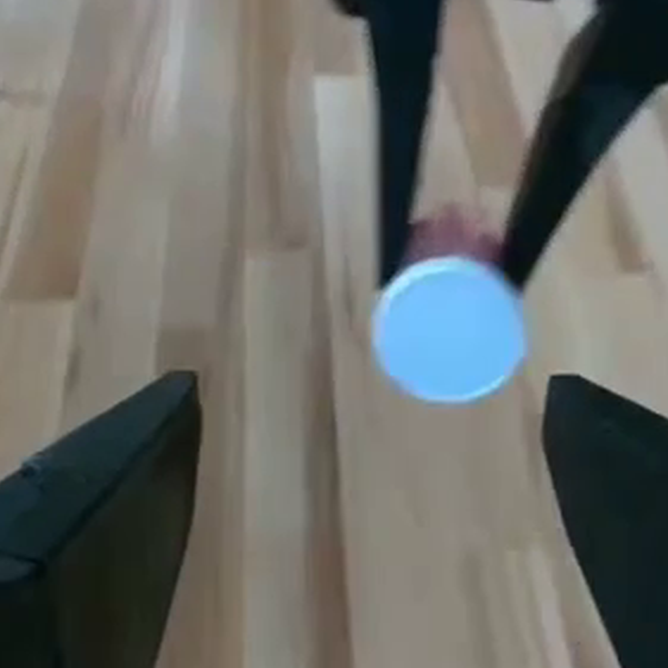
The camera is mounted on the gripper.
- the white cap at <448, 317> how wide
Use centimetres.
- About 3.1 centimetres.
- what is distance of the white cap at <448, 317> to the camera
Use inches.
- Depth: 6.2 inches.
